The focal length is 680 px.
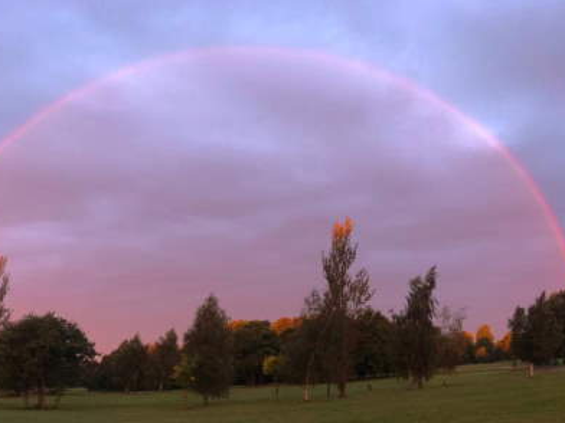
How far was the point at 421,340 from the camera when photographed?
75.6 meters

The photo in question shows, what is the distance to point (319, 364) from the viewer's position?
7530cm

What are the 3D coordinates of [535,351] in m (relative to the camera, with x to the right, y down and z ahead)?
(29.15, 16.30, 81.69)

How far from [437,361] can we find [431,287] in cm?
818

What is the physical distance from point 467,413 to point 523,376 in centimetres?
4220

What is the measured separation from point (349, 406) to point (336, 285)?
79.3ft

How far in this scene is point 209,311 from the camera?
79695 mm

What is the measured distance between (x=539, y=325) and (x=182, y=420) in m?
48.5

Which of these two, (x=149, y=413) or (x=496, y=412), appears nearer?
(x=496, y=412)

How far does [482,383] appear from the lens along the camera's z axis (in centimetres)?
6807

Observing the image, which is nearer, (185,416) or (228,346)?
(185,416)

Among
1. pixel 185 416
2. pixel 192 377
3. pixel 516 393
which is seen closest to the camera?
pixel 516 393

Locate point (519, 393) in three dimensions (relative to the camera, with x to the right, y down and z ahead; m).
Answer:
(15.63, 12.10, 46.73)

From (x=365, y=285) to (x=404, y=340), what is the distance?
721 cm

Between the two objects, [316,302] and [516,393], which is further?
[316,302]

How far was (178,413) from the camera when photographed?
6039 cm

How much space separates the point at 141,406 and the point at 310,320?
2155 cm

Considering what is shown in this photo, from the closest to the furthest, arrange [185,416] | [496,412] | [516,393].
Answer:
[496,412] → [516,393] → [185,416]

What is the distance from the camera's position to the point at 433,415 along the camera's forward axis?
125ft

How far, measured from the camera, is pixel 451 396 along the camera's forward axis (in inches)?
2057

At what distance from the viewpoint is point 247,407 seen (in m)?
64.0

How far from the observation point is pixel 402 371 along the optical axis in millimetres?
78269

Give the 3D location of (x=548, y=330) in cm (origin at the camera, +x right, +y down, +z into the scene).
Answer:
(3058, 1376, 8156)
